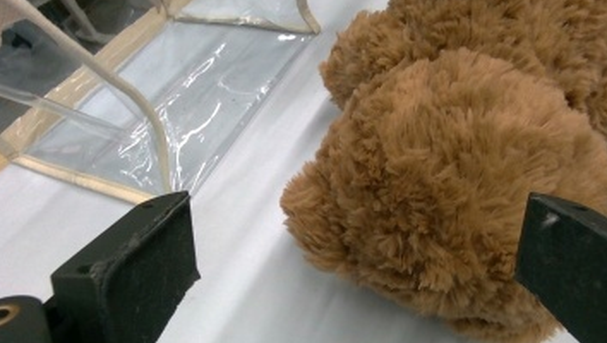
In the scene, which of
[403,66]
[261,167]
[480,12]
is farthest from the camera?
[261,167]

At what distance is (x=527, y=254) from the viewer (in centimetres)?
7.9

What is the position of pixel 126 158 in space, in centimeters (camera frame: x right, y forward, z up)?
(-15.6, 33.5, 1.1)

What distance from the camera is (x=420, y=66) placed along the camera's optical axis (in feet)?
0.536

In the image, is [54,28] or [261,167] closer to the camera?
[54,28]

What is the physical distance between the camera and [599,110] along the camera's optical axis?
0.171 meters

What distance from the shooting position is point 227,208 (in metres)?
0.280

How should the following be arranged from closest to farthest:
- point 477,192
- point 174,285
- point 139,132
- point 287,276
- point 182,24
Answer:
point 174,285, point 477,192, point 287,276, point 139,132, point 182,24

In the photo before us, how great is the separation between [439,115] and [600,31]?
86 millimetres

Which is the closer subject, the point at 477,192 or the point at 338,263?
the point at 477,192

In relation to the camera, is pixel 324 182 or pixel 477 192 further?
pixel 324 182

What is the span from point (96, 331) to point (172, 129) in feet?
1.001

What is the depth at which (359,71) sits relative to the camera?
0.214m

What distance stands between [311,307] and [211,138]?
177 millimetres

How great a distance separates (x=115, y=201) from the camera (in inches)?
12.06

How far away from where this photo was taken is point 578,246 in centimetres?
6.6

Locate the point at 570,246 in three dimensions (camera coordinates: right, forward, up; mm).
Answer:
(51, 68, -14)

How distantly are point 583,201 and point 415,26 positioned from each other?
10.8 cm

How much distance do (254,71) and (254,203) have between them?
0.159m

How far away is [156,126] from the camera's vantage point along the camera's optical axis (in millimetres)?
247

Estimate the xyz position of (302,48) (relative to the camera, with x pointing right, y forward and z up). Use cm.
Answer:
(0.0, 38.4, 12.5)

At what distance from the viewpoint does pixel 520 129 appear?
0.415 ft

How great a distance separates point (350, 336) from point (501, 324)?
0.278ft
